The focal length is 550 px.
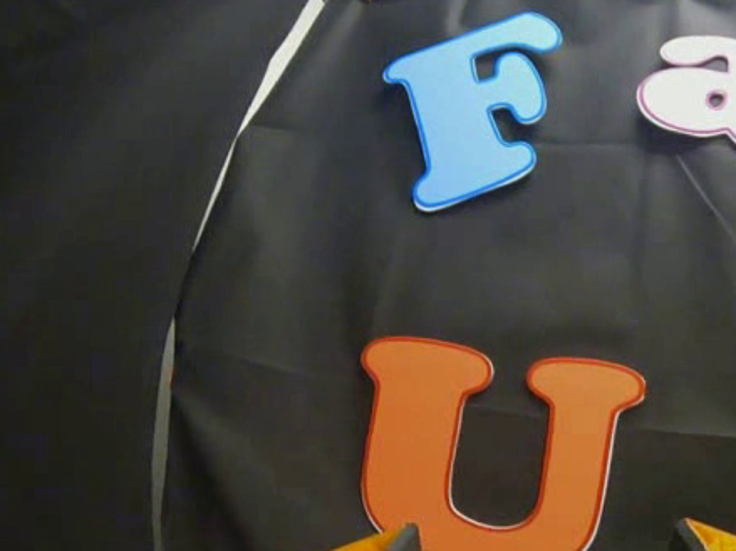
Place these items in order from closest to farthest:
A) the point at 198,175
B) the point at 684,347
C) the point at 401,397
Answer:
the point at 684,347 < the point at 401,397 < the point at 198,175

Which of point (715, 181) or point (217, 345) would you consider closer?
point (715, 181)

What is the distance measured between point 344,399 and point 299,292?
151mm

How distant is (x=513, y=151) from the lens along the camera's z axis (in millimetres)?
597

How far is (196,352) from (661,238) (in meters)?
0.563

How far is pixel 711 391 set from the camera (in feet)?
1.344

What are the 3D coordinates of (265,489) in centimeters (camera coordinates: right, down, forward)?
(-13.5, 26.7, 56.7)

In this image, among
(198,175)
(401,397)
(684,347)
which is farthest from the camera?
(198,175)

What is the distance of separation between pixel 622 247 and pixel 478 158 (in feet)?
0.697

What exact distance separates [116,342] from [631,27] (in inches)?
31.54

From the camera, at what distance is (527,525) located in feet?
1.461

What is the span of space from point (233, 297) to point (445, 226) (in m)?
0.278

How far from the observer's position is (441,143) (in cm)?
63.9

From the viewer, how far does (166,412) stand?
65.4 centimetres

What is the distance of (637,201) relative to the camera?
0.509 m

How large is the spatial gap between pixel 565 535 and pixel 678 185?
1.415 feet

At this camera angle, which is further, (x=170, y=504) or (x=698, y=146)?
(x=170, y=504)

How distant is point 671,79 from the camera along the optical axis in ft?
1.768

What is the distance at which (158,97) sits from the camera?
2.073 ft

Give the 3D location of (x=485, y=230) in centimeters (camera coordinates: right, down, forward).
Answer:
(12.7, -5.7, 57.7)

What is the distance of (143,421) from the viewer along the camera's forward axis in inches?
24.23

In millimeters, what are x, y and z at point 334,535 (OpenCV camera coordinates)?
(-59, 310, 523)
